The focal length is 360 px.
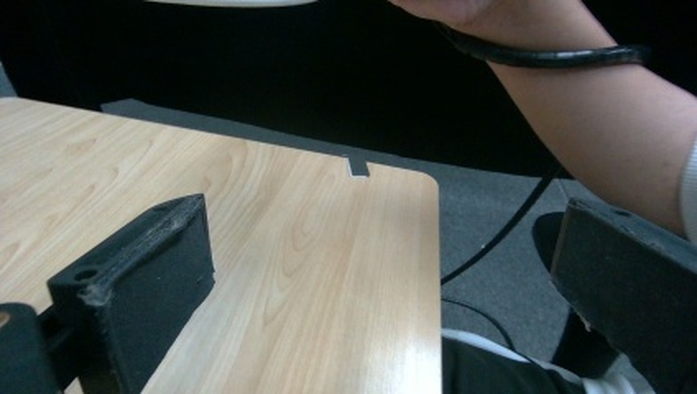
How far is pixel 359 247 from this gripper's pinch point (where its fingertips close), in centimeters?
22.3

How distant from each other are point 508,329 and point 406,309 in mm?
902

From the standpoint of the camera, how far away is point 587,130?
251 millimetres

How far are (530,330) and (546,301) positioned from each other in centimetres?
14.6

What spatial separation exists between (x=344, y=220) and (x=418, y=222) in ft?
0.252

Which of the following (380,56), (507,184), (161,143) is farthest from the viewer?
(507,184)

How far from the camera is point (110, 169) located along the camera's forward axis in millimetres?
386

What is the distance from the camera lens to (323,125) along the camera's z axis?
1.427m

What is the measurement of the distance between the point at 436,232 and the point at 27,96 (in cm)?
153.2

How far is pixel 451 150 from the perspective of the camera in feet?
4.590

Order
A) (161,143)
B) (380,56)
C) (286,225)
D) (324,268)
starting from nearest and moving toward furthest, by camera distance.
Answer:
(324,268) < (286,225) < (161,143) < (380,56)

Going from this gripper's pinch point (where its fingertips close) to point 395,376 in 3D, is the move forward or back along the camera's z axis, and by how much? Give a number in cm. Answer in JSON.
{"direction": "forward", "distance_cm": 12.6}

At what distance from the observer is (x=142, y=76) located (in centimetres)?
146.1

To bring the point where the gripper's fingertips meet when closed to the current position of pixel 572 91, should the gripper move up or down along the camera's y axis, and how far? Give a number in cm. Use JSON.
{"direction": "up", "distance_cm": 8.1}

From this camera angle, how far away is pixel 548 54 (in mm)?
234

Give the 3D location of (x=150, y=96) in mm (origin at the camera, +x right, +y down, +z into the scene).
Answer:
(-848, -434, 1517)

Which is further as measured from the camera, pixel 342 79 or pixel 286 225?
pixel 342 79

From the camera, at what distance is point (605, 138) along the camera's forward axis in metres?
0.248

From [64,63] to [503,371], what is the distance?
1.551 meters

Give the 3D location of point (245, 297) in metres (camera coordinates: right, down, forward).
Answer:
(-0.080, 0.078, 0.277)

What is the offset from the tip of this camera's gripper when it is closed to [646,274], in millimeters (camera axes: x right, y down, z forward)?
(49, 8, -44)

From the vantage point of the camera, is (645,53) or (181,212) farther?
(645,53)

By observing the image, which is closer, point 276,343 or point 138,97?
point 276,343

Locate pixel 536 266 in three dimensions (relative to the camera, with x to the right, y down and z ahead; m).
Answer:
(0.654, 0.242, 1.235)

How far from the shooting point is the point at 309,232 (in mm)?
342

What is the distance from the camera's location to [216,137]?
461mm

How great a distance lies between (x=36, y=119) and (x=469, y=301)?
108.4 centimetres
